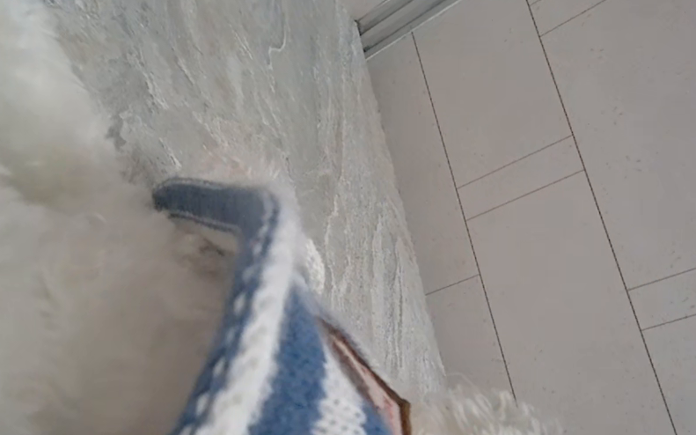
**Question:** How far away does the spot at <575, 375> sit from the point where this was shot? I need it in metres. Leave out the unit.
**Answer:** 0.599

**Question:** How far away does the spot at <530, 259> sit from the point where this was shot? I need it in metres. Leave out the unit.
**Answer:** 0.650

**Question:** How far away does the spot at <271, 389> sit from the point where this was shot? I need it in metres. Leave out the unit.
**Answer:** 0.075

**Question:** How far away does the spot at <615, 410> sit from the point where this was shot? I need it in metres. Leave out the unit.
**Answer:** 0.576

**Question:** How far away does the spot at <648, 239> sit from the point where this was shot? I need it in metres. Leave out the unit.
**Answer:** 0.610

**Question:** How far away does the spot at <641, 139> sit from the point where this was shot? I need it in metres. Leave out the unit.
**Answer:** 0.639

